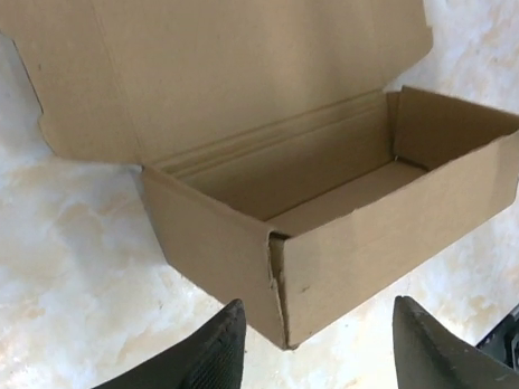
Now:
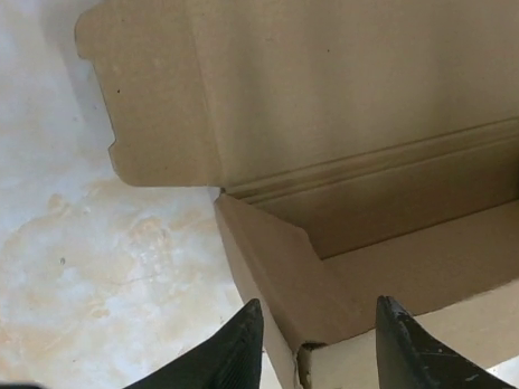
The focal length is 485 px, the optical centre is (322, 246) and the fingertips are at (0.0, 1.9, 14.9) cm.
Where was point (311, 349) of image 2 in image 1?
[283, 239]
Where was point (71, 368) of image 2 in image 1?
[8, 381]
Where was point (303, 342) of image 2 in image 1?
[271, 232]
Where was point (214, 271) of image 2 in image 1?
[146, 253]
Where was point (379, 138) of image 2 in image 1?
[270, 113]
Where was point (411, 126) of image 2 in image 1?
[296, 101]
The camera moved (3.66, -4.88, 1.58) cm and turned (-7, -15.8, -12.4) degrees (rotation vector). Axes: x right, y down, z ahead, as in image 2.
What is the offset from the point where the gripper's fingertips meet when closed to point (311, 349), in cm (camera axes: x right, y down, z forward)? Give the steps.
Match in image 1: (283, 239)
Lens distortion: small
Corrected for the turn = (283, 239) rotated by (7, 15.8, 12.4) degrees = (427, 185)
Shift in y = 185 − 349 = -164 px
Pixels from centre = 185 − 246 = -61 px
Depth = (focal length × move down − pixels from centre × move ahead) ÷ shift = (485 × (-4.88) − (-61) × 1.58) ÷ (-164) = (-2366.8 − (-96.38)) ÷ (-164) = -2270.42 ÷ (-164) = 13.8 cm
Right of the camera = (x − centre x) × depth ÷ focal length = (311 − 322) × 13.8 ÷ 485 = -0.3 cm
Down from the camera = (y − centre y) × depth ÷ focal length = (349 − 246) × 13.8 ÷ 485 = 2.9 cm
Offset = (right, down, depth) − fingertips = (-0.3, 2.9, 13.8) − (0.0, 1.9, 14.9) = (-0.3, 1.0, -1.1) cm
If I closed now, would that point be between the fingertips? yes
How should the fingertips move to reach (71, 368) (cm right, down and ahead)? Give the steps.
Match in image 1: (8, 381)
Lens distortion: small
Corrected for the turn = (8, 381) rotated by (7, 15.8, 12.4) degrees = (164, 259)
Shift in y = 259 − 368 = -109 px
Pixels from centre = 259 − 246 = 13 px
Depth = (focal length × move down − pixels from centre × move ahead) ÷ shift = (485 × (-4.88) − 13 × 1.58) ÷ (-109) = (-2366.8 − 20.54) ÷ (-109) = -2387.34 ÷ (-109) = 21.9 cm
Right of the camera ≈ -11.5 cm
Down from the camera ≈ 5.6 cm
Offset = (right, down, depth) − fingertips = (-11.5, 5.6, 21.9) − (0.0, 1.9, 14.9) = (-11.5, 3.7, 7.0) cm
If I closed now, would that point be between the fingertips? no
